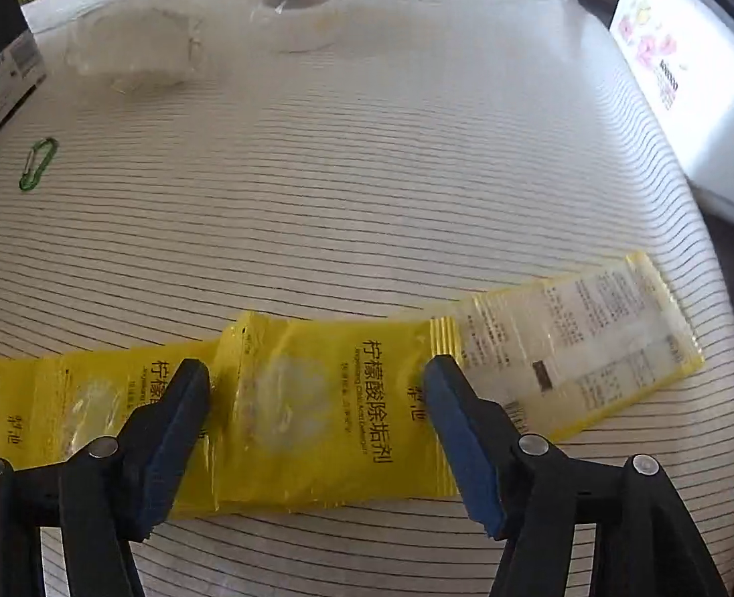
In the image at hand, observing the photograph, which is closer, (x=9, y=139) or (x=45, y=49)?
(x=9, y=139)

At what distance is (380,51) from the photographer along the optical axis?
0.732 ft

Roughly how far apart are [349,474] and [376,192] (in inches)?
4.33

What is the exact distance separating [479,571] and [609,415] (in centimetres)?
6.8

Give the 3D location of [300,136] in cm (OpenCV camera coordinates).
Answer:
(-3.1, -7.7, 18.3)

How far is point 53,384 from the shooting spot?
116 millimetres

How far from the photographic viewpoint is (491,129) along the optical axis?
0.19 m

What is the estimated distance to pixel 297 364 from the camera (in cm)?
11.8

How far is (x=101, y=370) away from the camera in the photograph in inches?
4.72

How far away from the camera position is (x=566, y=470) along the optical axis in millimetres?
73

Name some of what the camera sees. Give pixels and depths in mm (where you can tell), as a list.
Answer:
- clear plastic bag (136, 47)
- white tissue pack (719, 108)
- green carabiner (37, 163): 175 mm
- striped tablecloth (324, 188): 167 mm
- tape roll (301, 14): 208 mm

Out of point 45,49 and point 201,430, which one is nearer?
point 201,430

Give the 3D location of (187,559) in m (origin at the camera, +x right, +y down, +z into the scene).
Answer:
(-0.050, 0.081, 0.098)

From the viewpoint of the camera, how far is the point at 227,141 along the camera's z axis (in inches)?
7.11

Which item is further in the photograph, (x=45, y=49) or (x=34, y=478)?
(x=45, y=49)

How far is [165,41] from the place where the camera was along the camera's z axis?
19.2 centimetres

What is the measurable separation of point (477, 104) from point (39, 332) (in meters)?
0.24

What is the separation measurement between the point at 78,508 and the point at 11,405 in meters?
0.10
